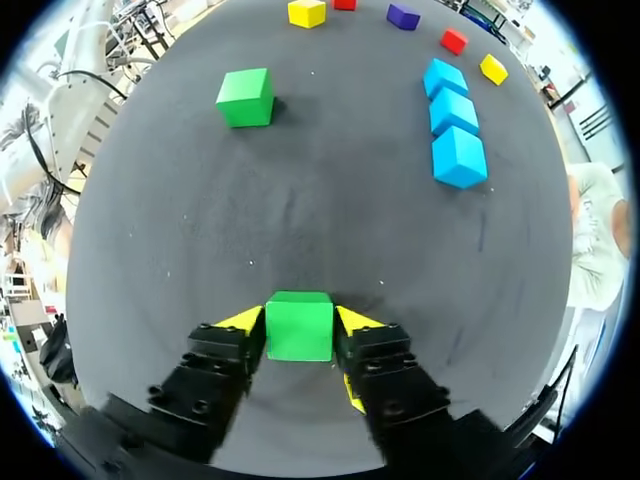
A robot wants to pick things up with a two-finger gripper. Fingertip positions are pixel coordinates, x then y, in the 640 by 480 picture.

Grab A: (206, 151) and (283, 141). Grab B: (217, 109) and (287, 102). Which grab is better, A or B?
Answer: B

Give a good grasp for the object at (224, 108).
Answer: [[213, 110], [290, 89]]

